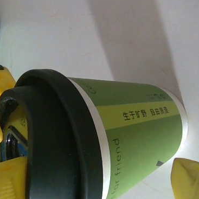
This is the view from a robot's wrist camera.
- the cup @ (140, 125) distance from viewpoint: 12.0 cm
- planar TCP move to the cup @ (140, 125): right: 2.0 cm, then up: 0.2 cm
